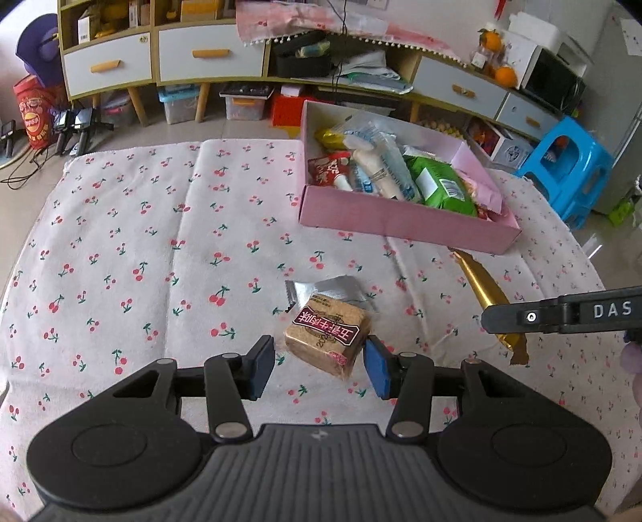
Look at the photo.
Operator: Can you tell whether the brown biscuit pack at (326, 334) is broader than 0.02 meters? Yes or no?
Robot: yes
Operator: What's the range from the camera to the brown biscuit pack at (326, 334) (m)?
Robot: 0.146 meters
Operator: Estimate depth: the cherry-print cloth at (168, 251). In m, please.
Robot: 0.228 meters
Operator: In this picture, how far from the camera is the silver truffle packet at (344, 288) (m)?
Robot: 0.221 meters
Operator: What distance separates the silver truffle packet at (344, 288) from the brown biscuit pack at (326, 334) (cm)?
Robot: 7.9 centimeters
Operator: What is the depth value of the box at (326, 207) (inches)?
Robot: 9.9 inches
